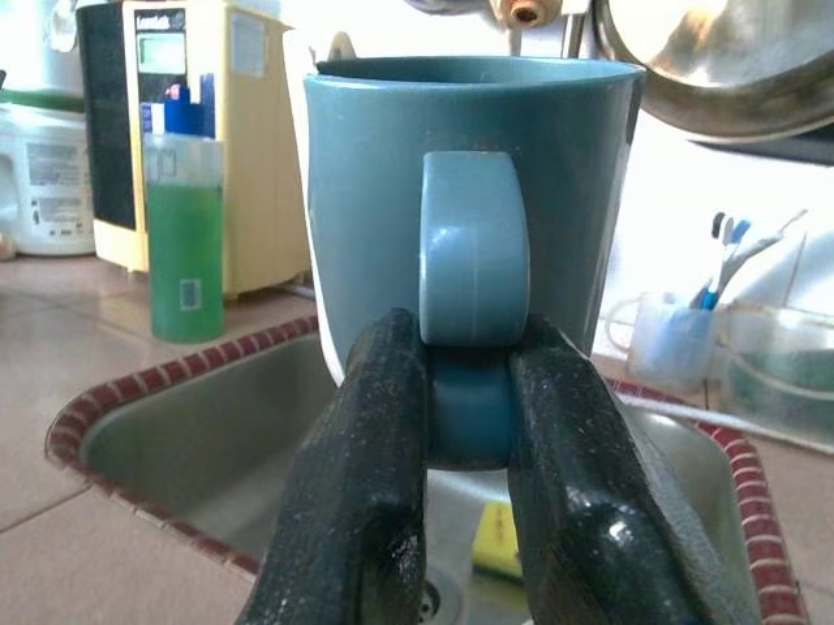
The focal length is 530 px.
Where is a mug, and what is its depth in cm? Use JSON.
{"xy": [499, 152], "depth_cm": 9.4}
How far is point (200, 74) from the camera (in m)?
0.480
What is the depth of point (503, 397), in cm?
8.1
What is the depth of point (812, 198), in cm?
44.1
